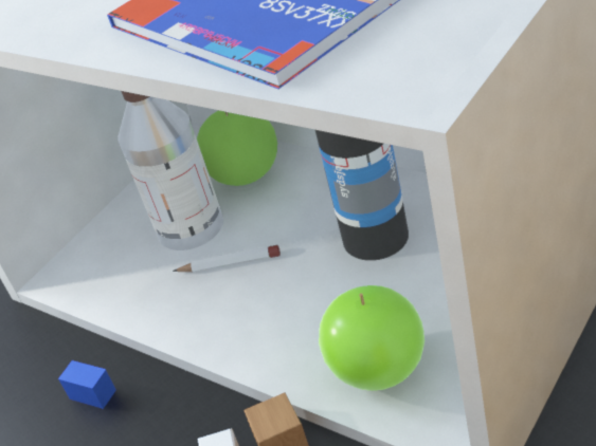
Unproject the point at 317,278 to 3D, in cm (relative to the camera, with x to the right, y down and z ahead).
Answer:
(1.7, 4.9, 82.1)

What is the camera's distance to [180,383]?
78.1 centimetres

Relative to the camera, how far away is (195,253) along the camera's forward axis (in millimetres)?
881

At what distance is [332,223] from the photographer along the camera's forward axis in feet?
2.858

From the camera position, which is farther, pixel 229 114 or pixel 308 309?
pixel 229 114

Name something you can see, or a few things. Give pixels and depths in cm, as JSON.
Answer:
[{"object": "block", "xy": [87, 384], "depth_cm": 76.5}, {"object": "bottle", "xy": [169, 171], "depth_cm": 82.7}]

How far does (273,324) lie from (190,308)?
0.276 feet

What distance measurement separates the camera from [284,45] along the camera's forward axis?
0.521m

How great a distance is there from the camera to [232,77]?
1.730 ft

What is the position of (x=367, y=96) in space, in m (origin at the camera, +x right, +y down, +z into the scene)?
(0.036, -0.066, 0.484)

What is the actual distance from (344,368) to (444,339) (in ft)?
0.329

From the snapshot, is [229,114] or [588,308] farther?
[229,114]

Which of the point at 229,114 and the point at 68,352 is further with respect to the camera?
the point at 229,114

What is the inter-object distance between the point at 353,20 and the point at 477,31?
0.234 ft

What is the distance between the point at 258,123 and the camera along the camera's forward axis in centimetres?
90.6

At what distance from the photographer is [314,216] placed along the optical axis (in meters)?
0.885

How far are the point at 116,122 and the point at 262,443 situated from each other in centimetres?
41.2

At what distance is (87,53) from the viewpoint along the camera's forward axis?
1.931 feet
